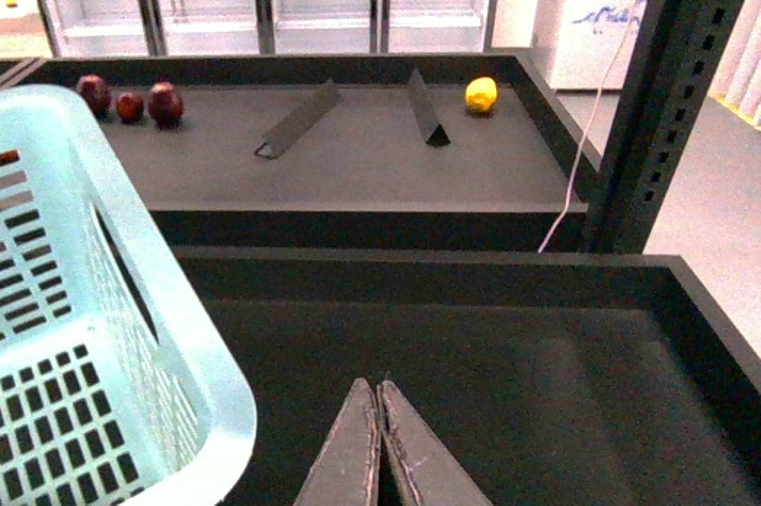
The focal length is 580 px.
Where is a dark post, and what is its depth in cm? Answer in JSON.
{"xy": [654, 90], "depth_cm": 63.9}
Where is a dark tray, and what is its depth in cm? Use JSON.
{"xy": [515, 397], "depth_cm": 63.4}
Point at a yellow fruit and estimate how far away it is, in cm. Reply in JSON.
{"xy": [482, 93], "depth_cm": 124.9}
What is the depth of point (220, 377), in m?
0.23
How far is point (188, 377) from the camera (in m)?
0.23
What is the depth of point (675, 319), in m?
0.69
